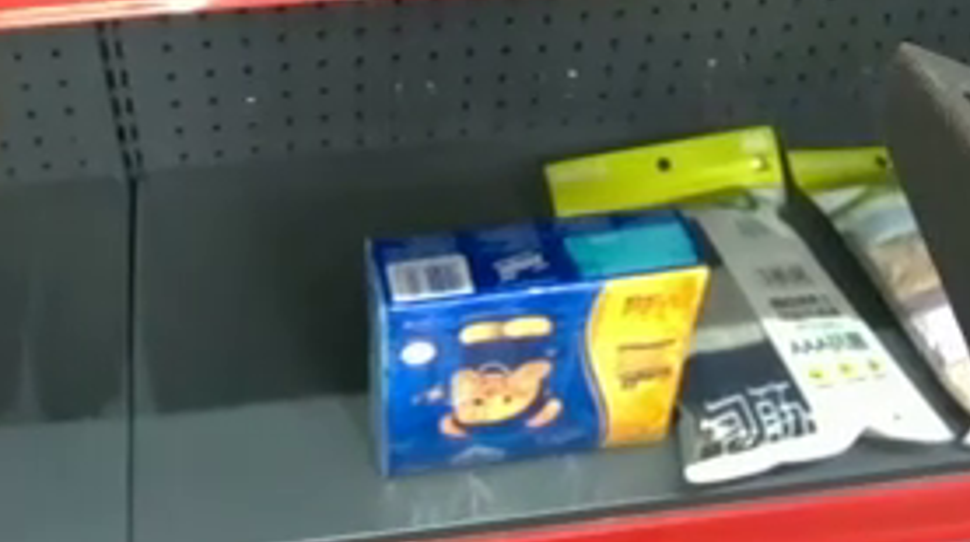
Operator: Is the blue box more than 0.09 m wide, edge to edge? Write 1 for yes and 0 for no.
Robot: 1
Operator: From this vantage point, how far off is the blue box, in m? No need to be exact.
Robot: The blue box sits about 0.55 m away.
